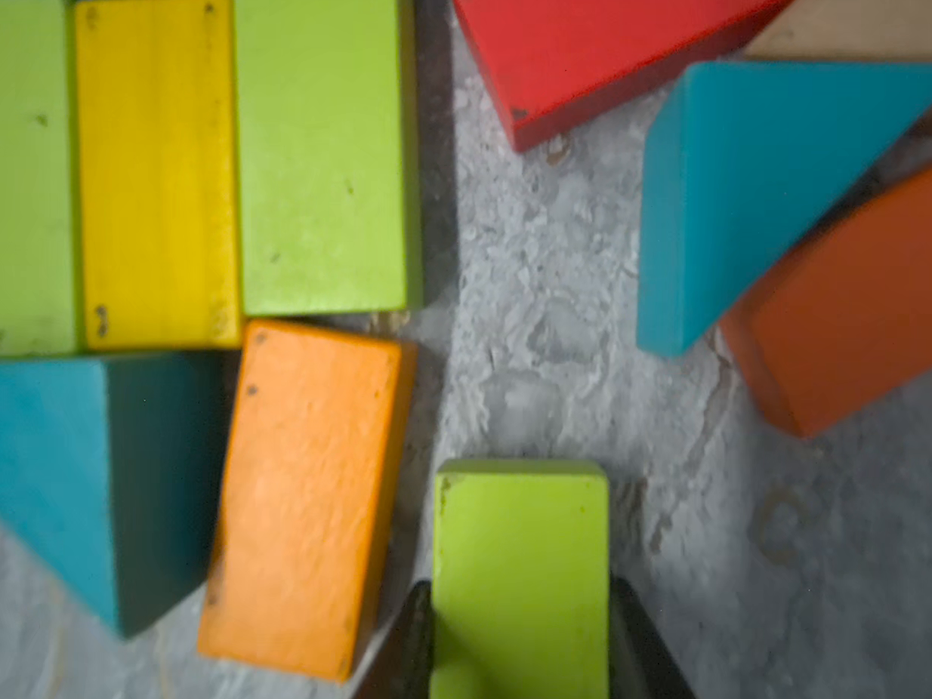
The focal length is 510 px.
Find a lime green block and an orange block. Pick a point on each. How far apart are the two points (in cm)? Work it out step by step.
Lime green block: at (519, 591), depth ~ 8.3 cm
Orange block: at (302, 534), depth ~ 9.1 cm
Offset across the image ~ 3.9 cm
Depth offset = 9.1 - 8.3 = 0.8 cm
Distance = sqrt(offset across the image**2 + depth offset**2) = sqrt(3.9**2 + 0.8**2) = 4.0 cm
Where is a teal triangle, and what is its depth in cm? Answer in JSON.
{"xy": [766, 138], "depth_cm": 7.5}
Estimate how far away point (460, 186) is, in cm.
10.2
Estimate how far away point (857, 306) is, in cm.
8.9
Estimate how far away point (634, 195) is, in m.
0.10
